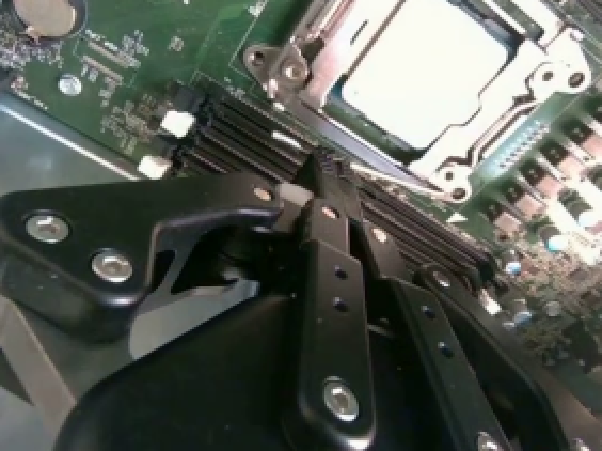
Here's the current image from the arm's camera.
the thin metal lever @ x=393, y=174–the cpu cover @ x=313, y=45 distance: 6.0 centimeters
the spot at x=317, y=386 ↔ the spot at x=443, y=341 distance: 3.4 centimeters
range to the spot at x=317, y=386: 6.4 centimeters
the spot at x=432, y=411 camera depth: 7.2 centimeters
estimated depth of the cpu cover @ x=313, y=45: 14.3 centimeters
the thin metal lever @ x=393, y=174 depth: 17.5 centimeters
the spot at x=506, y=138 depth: 16.5 centimeters
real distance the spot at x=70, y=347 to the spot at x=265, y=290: 5.1 centimeters
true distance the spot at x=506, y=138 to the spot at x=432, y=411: 12.5 centimeters
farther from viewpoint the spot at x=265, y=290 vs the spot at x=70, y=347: the spot at x=265, y=290
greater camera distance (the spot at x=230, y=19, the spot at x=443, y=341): the spot at x=230, y=19
